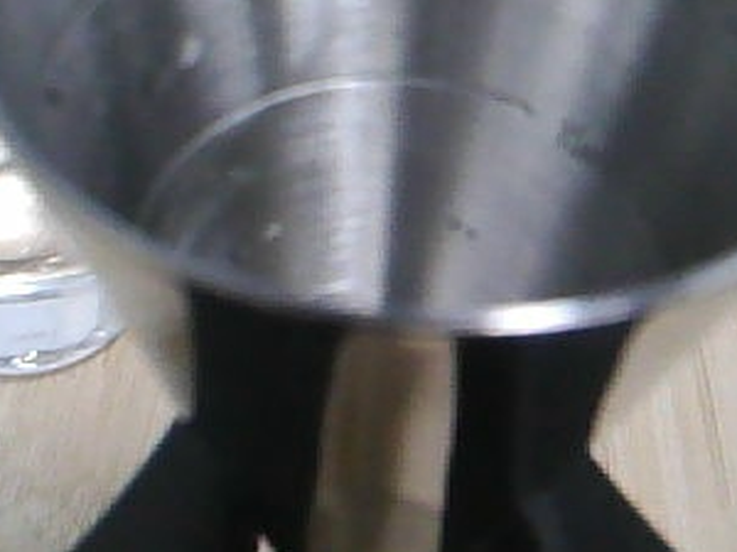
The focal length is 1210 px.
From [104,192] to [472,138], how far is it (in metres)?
0.037

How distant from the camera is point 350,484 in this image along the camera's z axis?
0.260 feet

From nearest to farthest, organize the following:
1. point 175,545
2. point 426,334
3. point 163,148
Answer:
point 426,334, point 175,545, point 163,148

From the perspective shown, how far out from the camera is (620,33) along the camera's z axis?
0.102 m

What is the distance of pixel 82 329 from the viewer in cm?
22.6

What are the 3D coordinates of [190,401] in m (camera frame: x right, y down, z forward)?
(-0.012, 0.008, 0.081)

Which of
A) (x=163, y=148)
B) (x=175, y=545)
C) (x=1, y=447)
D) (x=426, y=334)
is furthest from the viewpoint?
(x=1, y=447)

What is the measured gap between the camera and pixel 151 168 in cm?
10.5

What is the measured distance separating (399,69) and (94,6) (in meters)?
0.033

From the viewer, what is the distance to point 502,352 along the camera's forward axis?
0.061 m

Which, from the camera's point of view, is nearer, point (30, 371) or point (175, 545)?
point (175, 545)

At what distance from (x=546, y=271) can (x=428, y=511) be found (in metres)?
0.041

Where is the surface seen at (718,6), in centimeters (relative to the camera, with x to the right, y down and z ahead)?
(2.7, -2.1, 9.3)

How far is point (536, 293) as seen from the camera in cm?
11.9

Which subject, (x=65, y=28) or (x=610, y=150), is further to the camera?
(x=610, y=150)

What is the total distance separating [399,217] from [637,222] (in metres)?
0.026

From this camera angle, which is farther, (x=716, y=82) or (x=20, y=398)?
(x=20, y=398)

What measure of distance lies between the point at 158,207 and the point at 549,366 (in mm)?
52

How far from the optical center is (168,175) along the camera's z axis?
4.23 inches

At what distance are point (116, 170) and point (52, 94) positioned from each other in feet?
0.045

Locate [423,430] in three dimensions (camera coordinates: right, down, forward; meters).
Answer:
(0.003, 0.009, 0.070)

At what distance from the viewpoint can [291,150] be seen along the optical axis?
117 mm

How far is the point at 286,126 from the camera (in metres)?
0.115
